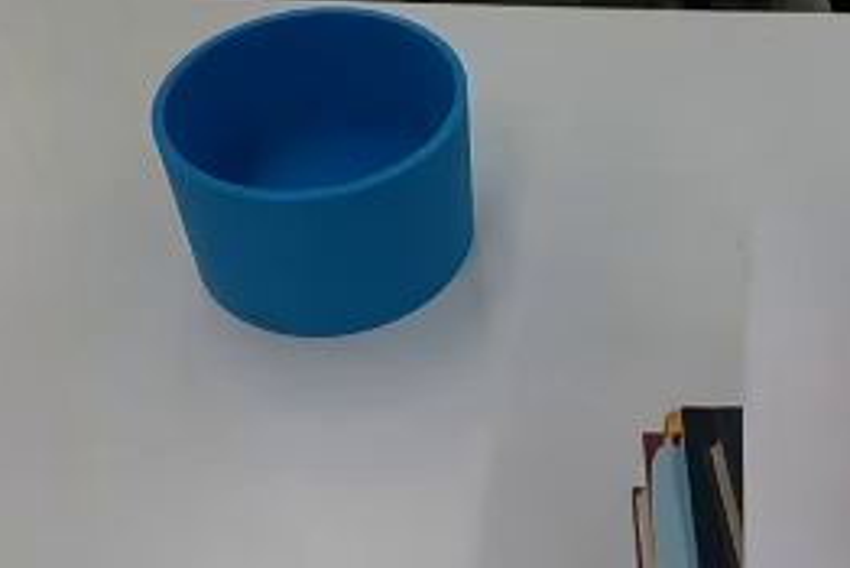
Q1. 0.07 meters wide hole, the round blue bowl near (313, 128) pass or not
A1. no

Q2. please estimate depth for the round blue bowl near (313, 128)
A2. roughly 0.633 meters

